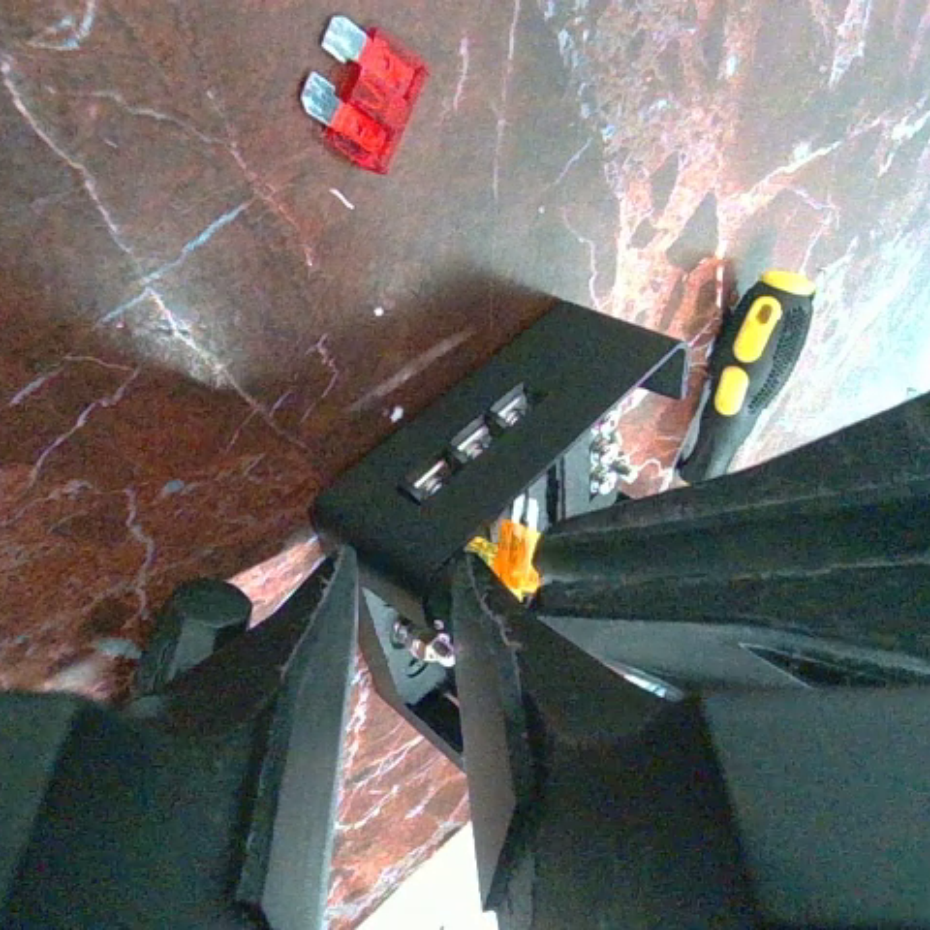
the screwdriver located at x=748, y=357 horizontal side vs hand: Right
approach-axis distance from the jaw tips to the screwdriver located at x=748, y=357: 4.3 in
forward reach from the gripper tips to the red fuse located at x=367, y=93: 1.5 in
